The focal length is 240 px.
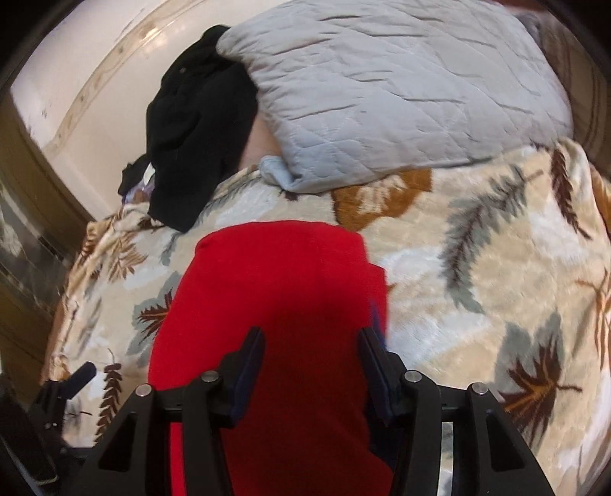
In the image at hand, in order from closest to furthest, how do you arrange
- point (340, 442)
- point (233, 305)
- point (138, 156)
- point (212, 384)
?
point (212, 384), point (340, 442), point (233, 305), point (138, 156)

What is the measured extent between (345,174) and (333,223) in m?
0.060

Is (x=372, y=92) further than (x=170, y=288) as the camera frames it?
No

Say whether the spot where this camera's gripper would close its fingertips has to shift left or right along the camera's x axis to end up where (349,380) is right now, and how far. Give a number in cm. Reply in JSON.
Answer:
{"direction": "right", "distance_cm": 2.0}

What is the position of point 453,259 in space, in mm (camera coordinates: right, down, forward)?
(127, -9, 180)

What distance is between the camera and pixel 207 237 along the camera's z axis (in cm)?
22.0

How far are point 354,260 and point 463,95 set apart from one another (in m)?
0.253

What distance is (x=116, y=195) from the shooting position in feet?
2.677

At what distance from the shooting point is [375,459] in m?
0.088

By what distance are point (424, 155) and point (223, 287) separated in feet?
0.807

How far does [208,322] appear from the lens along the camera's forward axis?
0.154 m

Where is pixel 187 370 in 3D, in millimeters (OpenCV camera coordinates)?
(-82, 68, 132)

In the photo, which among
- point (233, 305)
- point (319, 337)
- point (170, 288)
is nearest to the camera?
point (319, 337)

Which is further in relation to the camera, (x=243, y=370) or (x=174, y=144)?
(x=174, y=144)

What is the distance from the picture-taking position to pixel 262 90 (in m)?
0.236

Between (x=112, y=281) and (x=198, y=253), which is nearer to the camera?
(x=198, y=253)

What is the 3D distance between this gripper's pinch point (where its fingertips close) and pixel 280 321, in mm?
25

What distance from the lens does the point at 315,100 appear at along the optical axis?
21.1cm

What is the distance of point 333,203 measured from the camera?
254 millimetres

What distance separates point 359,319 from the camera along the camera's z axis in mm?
136

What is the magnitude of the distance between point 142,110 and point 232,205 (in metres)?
0.674

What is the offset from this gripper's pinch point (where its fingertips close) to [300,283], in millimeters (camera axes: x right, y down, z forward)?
(-7, -27, 29)

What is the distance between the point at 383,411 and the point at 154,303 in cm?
31.9

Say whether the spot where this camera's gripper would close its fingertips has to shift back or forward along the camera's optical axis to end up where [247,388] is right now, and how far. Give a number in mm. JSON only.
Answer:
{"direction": "back", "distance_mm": 49}

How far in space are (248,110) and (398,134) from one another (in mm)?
272

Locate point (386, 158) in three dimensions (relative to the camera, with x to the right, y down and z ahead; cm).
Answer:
(8.4, -12.0, 22.6)

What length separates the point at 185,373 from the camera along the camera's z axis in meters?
0.131
